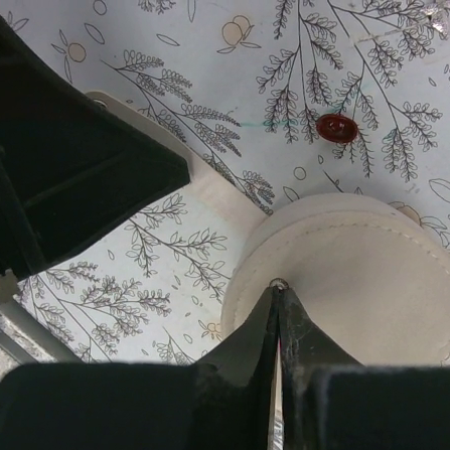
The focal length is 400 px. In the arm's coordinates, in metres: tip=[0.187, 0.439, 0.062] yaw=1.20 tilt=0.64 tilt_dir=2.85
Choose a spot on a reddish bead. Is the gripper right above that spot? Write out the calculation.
Reddish bead: at (335, 128)
Going straight down, the gripper lands at: (288, 257)
Error right in the image ≈ 0.022 m
Error up in the image ≈ 0.062 m
Image right, in the arm's axes = (cos(yaw), sin(yaw)) = (cos(1.20), sin(1.20)) = (0.362, 0.932)
Image up, in the arm's axes = (-sin(yaw), cos(yaw)) = (-0.932, 0.362)
Move = error right × image right + error up × image up = 0.022 × (0.362, 0.932) + 0.062 × (-0.932, 0.362) = (-0.050, 0.043) m
Target = tip + move = (0.187, 0.439) + (-0.050, 0.043) = (0.137, 0.482) m
Distance to move = √((-0.050)² + 0.043²) = 0.066 m
Lined up (within 0.02 m)? 0.066 ≥ 0.02, so no
